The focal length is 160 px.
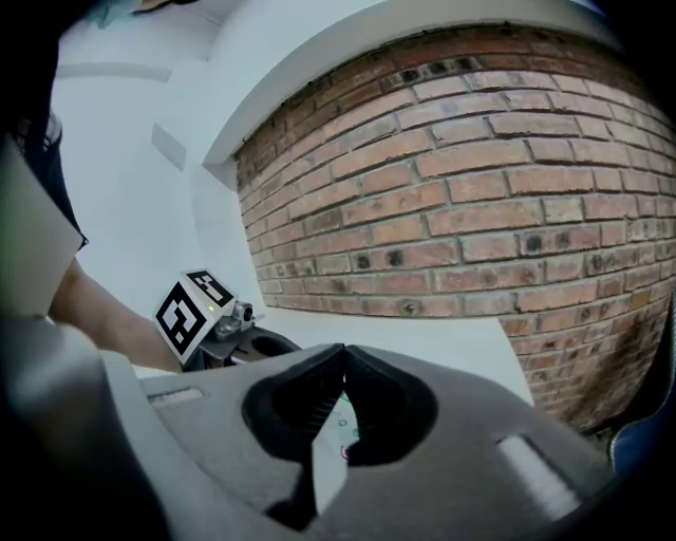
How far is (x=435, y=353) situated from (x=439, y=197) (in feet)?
0.960

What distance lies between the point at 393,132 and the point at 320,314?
1.734ft

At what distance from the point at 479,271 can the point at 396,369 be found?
31.8 cm

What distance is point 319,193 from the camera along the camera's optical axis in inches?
15.92

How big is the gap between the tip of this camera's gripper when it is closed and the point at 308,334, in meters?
0.320

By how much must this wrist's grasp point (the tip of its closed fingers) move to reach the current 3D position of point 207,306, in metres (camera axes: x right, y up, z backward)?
(-0.110, 0.018, -0.009)

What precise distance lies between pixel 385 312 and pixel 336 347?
0.316 metres

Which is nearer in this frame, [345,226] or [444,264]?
[444,264]

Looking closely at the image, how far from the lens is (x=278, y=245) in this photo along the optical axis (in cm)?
53.5

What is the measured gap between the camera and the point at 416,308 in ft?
1.131

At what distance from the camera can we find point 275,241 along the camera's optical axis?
540 millimetres

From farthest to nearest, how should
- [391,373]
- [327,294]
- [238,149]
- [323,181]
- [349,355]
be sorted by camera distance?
[238,149]
[327,294]
[323,181]
[349,355]
[391,373]

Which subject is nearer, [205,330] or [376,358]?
[376,358]

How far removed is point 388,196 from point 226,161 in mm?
741

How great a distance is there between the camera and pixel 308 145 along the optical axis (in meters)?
0.383

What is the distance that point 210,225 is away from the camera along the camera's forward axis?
533 mm

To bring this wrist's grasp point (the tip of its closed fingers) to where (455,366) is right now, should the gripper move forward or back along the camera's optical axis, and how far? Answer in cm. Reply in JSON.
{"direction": "forward", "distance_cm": 9.0}

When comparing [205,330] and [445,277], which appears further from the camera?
[445,277]

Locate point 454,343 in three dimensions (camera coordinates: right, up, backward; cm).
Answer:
(21.0, -14.0, -24.0)

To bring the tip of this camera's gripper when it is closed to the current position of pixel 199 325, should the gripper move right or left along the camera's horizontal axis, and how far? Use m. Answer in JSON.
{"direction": "left", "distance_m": 0.117}

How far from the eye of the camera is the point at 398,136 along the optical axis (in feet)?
0.896

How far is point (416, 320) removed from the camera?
13.61 inches

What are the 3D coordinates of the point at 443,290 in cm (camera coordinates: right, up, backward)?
(22.0, -4.8, -30.6)

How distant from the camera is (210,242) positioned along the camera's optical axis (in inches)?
21.00

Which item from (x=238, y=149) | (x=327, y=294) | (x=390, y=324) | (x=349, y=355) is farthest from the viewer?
(x=238, y=149)

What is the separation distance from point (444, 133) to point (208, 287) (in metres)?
0.459

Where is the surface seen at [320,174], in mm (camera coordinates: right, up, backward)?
(-52, 247, -390)
